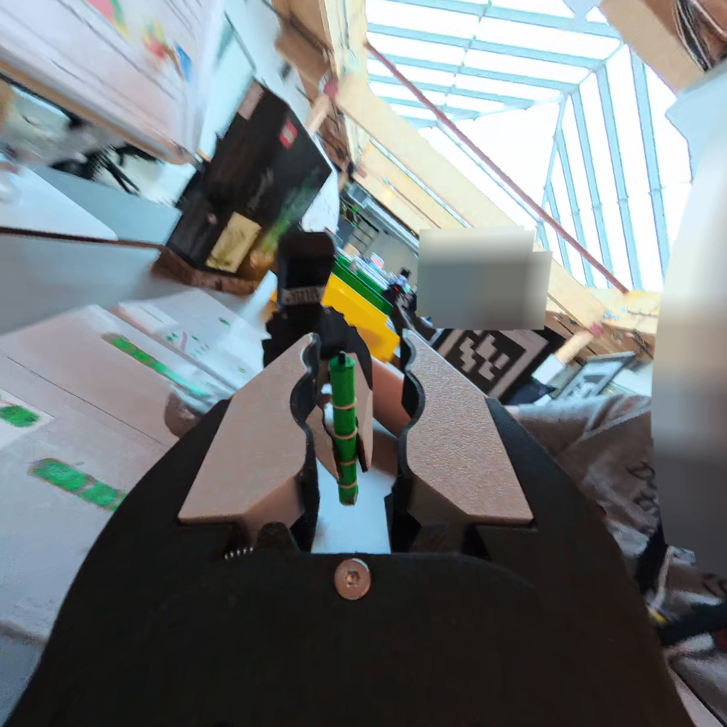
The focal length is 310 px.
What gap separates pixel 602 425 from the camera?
1.319 ft

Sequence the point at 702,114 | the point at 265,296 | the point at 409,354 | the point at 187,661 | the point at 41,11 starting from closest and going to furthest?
1. the point at 187,661
2. the point at 409,354
3. the point at 41,11
4. the point at 265,296
5. the point at 702,114

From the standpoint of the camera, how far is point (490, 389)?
0.80 m

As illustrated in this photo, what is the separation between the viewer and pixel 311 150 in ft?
1.49

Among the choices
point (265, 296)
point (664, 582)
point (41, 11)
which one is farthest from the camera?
point (265, 296)

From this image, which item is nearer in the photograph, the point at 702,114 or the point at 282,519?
the point at 282,519

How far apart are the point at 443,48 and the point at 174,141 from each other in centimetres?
683.6

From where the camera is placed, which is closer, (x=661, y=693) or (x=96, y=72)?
(x=661, y=693)

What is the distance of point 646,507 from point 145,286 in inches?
23.53

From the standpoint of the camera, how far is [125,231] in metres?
0.44

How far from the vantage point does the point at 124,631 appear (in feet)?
0.16

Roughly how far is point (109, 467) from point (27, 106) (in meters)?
3.57

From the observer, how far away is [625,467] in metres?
0.36

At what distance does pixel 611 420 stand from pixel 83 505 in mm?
519

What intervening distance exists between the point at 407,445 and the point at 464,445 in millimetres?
14

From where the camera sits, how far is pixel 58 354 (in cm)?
20.3

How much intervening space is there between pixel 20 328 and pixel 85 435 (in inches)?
3.86

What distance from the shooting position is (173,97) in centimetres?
34.8

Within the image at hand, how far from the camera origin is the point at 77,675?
44mm

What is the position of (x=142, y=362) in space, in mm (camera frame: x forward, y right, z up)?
(241, -171, 0)

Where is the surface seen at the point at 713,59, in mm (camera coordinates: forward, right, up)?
(1746, 1963, 1703)

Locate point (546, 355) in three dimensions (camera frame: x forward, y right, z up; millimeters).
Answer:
(739, 434, 17)

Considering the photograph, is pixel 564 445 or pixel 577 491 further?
pixel 564 445
